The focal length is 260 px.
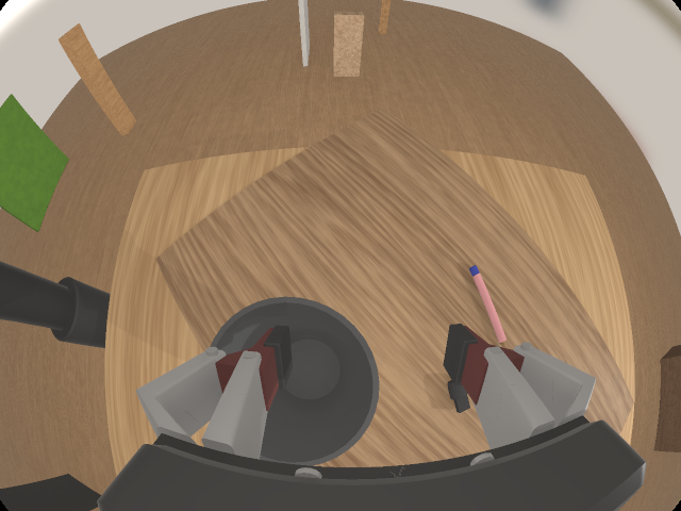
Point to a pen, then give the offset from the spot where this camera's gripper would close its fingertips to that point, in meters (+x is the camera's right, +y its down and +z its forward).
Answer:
[488,306], offset (0.138, 0.009, 0.121)

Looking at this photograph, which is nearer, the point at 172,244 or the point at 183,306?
the point at 183,306

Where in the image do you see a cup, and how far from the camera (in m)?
(315, 376), 0.212 m

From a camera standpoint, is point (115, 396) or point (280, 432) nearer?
point (280, 432)

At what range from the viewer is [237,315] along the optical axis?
0.12 metres

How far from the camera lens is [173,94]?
148.9cm

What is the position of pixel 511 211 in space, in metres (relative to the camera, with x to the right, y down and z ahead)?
(0.222, -0.058, 0.286)

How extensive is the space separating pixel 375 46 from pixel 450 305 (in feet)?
7.81

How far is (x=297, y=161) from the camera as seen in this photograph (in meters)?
0.30

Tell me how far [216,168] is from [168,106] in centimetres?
187.6

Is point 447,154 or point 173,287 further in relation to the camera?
point 447,154

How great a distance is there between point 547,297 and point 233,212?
1.260 feet

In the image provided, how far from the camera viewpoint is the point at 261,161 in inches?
11.86

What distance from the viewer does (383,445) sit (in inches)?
7.55

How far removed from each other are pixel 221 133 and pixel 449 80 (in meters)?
1.68

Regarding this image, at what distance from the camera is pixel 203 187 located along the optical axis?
0.29 meters

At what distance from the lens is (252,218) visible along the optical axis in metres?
0.27

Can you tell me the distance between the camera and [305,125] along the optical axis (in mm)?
1304

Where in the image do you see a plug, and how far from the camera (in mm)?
[459,397], 195 mm

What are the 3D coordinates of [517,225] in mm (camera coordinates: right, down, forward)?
(225, -38, 277)
